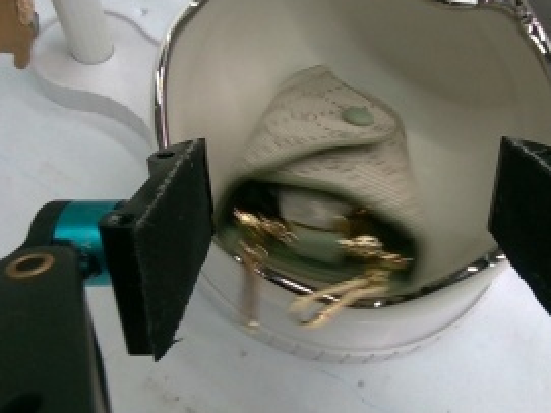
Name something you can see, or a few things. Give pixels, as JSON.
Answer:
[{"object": "pale knit pouch", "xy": [344, 149]}]

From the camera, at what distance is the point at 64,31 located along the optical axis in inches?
8.58

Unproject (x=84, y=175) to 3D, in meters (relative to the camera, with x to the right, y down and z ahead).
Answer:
(-0.088, -0.014, 0.213)

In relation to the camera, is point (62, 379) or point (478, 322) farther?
point (478, 322)

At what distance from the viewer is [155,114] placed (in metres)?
0.135

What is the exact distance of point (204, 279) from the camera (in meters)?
0.188

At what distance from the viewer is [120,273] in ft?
0.253

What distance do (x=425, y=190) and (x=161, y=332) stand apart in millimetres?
115

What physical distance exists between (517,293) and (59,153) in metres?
0.228

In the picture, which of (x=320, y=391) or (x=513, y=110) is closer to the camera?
(x=513, y=110)

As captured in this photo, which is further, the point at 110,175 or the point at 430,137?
the point at 110,175

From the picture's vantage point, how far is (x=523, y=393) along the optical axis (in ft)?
0.600

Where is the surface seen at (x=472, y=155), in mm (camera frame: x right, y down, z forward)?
(72, -18, 154)

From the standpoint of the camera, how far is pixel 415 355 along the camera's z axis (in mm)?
187

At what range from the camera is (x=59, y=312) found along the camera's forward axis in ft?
0.207

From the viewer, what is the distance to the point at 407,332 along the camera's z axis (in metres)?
0.177

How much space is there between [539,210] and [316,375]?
0.404ft

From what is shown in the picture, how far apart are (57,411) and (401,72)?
0.523 feet
